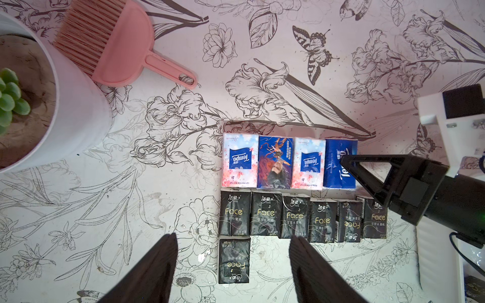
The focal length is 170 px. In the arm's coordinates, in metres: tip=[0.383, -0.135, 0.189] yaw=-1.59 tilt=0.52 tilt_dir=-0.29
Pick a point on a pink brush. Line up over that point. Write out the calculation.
Pink brush: at (105, 38)
Spot straight below the gripper: (218, 185)
Gap right in the image ≈ -0.163 m
Gap up in the image ≈ 0.205 m
Image right, in the arm's axes = (cos(yaw), sin(yaw)) = (cos(-1.59), sin(-1.59)) = (-0.019, -1.000)
Image up, in the arm's axes = (-sin(yaw), cos(yaw)) = (1.000, -0.019)
Move = gap right × image right + gap up × image up = -0.163 × (-0.019, -1.000) + 0.205 × (1.000, -0.019) = (0.208, 0.159) m
Goal = tip + move = (0.383, -0.135) + (0.208, 0.159) = (0.591, 0.024) m
Distance to move = √(0.208² + 0.159²) = 0.262 m
Lined up to begin with (within 0.02 m)? 0.262 ≥ 0.02, so no
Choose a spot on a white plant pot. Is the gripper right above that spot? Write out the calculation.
White plant pot: at (78, 128)
Spot straight below the gripper: (218, 185)
Gap right in the image ≈ -0.144 m
Gap up in the image ≈ 0.071 m
Image right, in the arm's axes = (cos(yaw), sin(yaw)) = (cos(-1.59), sin(-1.59)) = (-0.019, -1.000)
Image up, in the arm's axes = (-sin(yaw), cos(yaw)) = (1.000, -0.019)
Move = gap right × image right + gap up × image up = -0.144 × (-0.019, -1.000) + 0.071 × (1.000, -0.019) = (0.074, 0.143) m
Goal = tip + move = (0.383, -0.135) + (0.074, 0.143) = (0.457, 0.008) m
Distance to move = √(0.074² + 0.143²) = 0.161 m
Lined up (within 0.02 m)? 0.161 ≥ 0.02, so no
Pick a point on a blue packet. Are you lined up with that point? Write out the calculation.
Blue packet: at (337, 178)
Spot straight below the gripper: (218, 185)
Gap right in the image ≈ 0.177 m
Gap up in the image ≈ 0.010 m
Image right, in the arm's axes = (cos(yaw), sin(yaw)) = (cos(-1.59), sin(-1.59)) = (-0.019, -1.000)
Image up, in the arm's axes = (-sin(yaw), cos(yaw)) = (1.000, -0.019)
Move = gap right × image right + gap up × image up = 0.177 × (-0.019, -1.000) + 0.010 × (1.000, -0.019) = (0.007, -0.177) m
Goal = tip + move = (0.383, -0.135) + (0.007, -0.177) = (0.390, -0.312) m
Distance to move = √(0.007² + (-0.177)²) = 0.177 m
Lined up (within 0.02 m)? 0.177 ≥ 0.02, so no
